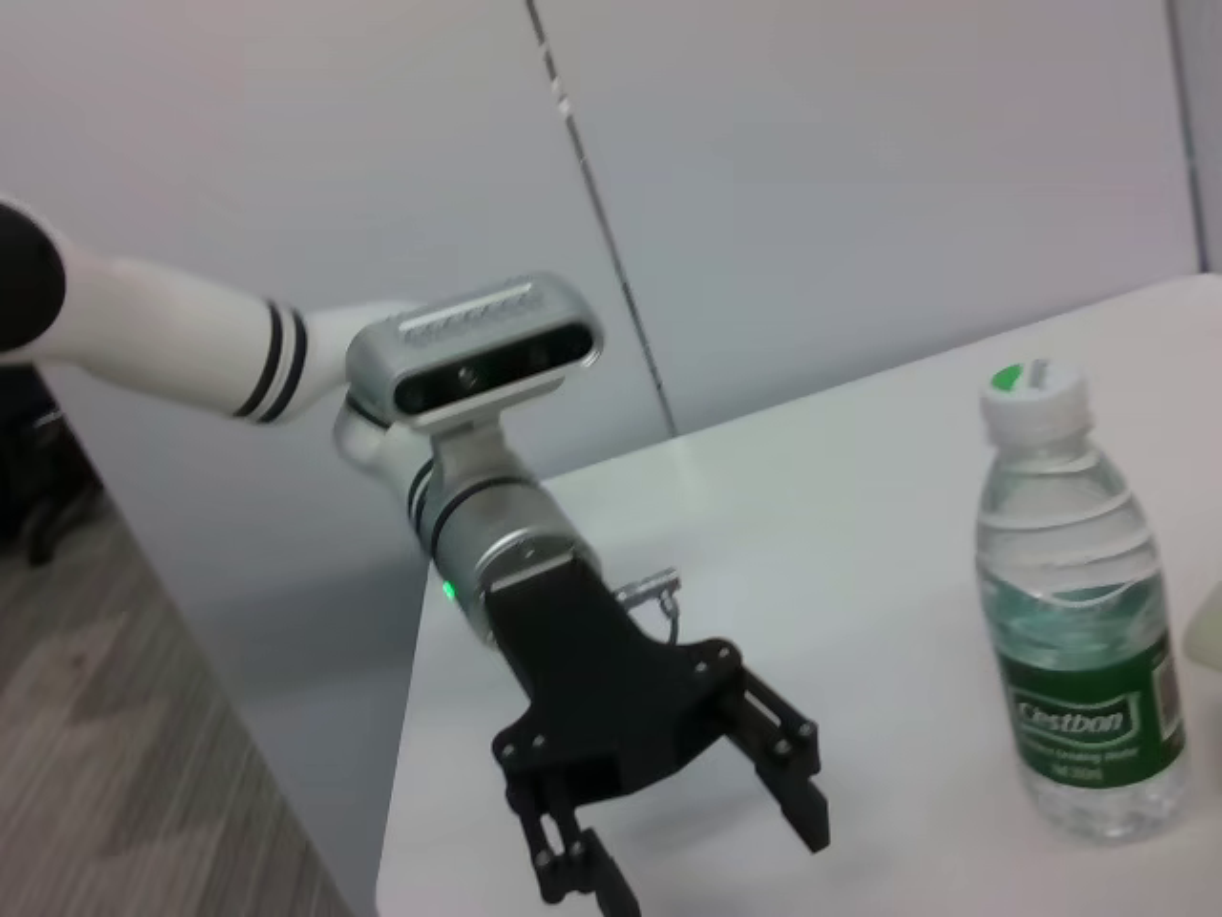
Please estimate the real-world length of the bottle at (1070, 631), taking its longest visible dimension.
A. 179 millimetres B. 93 millimetres
A
How far away from the viewer does the bottle at (1070, 631) sit?
A. 384 millimetres B. 1552 millimetres C. 611 millimetres D. 974 millimetres
A
